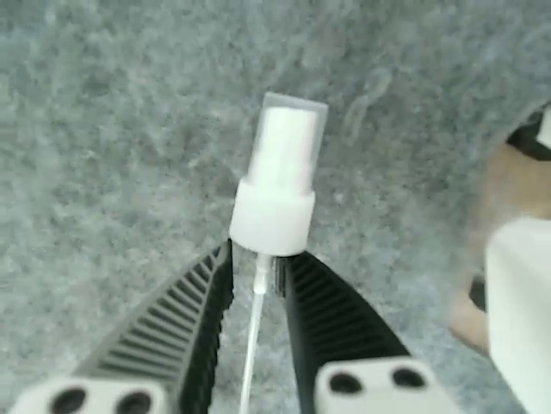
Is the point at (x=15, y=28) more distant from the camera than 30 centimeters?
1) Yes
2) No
2)
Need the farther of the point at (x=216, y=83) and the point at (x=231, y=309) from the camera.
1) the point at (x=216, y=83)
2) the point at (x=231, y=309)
2)
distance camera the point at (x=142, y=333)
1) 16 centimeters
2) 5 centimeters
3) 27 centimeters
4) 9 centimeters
4)
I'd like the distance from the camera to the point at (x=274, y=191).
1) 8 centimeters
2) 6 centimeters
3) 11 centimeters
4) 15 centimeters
3)
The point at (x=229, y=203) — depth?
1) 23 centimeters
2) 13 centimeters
2)
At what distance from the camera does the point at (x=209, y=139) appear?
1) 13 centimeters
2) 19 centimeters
1)
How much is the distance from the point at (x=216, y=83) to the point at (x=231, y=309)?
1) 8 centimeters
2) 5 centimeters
1)
